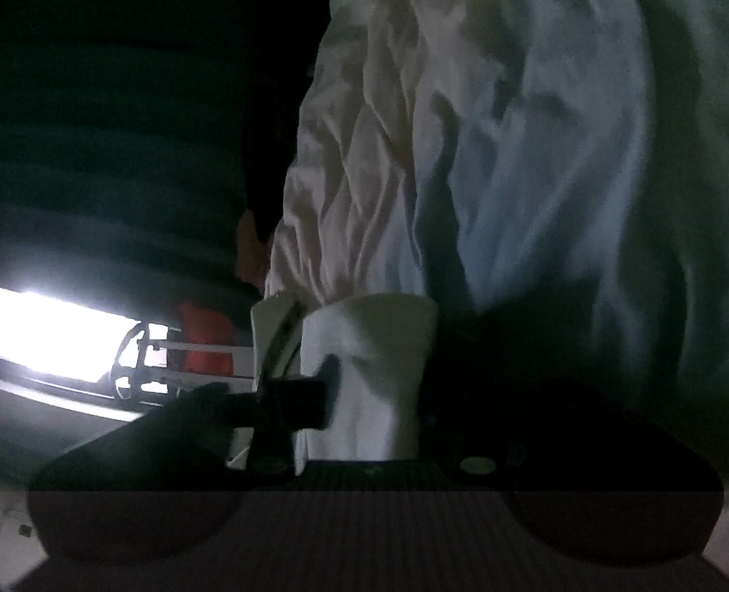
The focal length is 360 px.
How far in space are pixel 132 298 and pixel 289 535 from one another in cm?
163.7

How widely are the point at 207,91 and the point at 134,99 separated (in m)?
0.330

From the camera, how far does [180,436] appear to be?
0.208ft

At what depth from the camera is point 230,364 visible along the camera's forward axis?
1193mm

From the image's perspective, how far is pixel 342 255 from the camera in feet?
0.994

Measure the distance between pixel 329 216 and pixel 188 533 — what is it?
12.52 inches

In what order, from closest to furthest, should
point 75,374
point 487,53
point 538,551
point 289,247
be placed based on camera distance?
point 538,551 → point 487,53 → point 289,247 → point 75,374

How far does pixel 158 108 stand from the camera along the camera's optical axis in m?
1.128

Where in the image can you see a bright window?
[57,335]

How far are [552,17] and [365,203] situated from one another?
0.188 m

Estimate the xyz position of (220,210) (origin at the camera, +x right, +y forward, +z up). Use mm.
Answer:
(-589, 1346, 346)

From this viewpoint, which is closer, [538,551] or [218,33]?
[538,551]

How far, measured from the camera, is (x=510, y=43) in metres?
0.130

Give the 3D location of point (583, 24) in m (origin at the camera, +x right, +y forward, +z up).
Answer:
(0.085, 0.089, 0.107)

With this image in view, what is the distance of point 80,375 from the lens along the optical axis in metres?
1.545

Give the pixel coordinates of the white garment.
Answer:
(370, 345)

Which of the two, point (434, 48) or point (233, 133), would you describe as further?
point (233, 133)

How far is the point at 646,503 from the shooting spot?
0.037m

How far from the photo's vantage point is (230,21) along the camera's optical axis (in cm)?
107.5
